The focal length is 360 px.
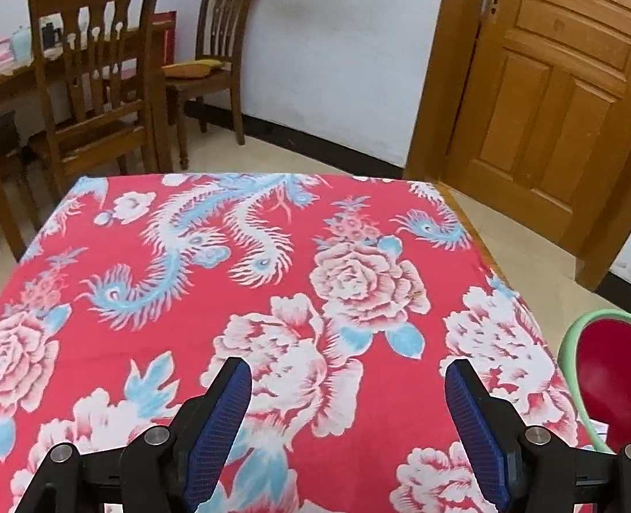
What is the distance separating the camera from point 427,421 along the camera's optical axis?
9.03 inches

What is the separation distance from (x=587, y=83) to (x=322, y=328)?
148.2cm

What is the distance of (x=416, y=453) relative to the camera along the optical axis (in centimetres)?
21.1

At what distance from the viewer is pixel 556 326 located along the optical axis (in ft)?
3.33

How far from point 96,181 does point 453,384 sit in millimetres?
540

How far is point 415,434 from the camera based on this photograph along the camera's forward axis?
22.2cm

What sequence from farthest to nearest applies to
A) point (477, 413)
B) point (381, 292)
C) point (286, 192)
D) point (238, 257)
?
point (286, 192)
point (238, 257)
point (381, 292)
point (477, 413)

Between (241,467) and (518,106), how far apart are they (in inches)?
63.03

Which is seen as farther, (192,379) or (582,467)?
(192,379)

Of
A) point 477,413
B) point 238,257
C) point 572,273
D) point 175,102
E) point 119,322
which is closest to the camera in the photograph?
point 477,413

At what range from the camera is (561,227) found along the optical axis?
52.78 inches

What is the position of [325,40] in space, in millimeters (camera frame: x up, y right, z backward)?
(973, 21, -1403)

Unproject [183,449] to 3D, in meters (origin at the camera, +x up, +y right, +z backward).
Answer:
(-0.044, -0.032, -0.071)

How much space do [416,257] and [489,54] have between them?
138.0 cm

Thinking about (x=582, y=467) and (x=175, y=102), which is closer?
(x=582, y=467)

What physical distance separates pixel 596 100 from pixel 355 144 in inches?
43.62

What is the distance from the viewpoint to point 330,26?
135.0 cm

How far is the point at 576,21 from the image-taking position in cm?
89.0

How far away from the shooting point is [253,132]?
194.6 centimetres

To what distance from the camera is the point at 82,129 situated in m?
0.85

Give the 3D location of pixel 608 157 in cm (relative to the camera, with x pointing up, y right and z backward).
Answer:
(43.0, 118.4, -105.5)

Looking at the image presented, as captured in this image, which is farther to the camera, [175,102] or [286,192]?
[175,102]

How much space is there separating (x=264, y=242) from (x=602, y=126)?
1.46 m
